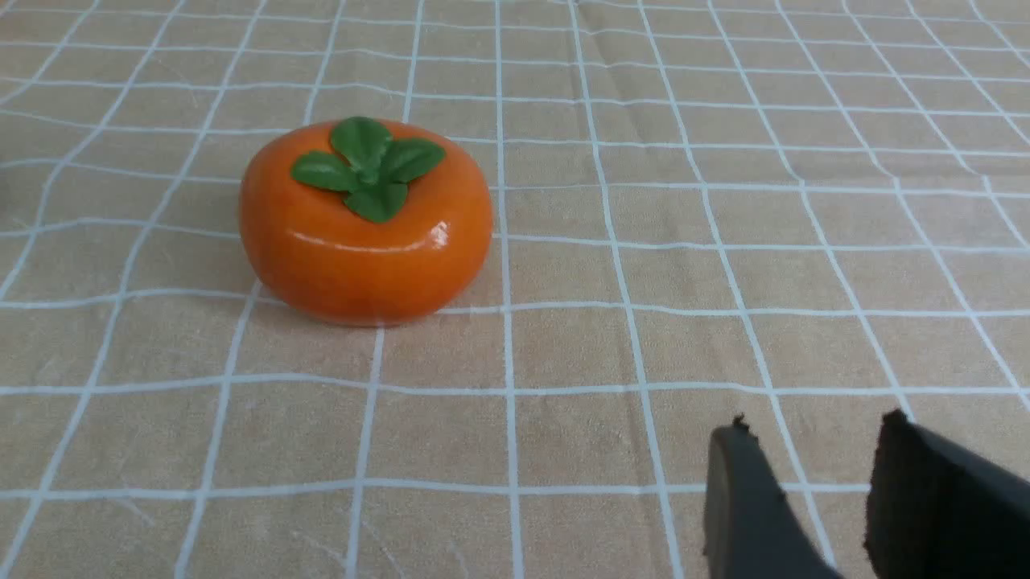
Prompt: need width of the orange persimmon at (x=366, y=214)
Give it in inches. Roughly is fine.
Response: ~3 inches

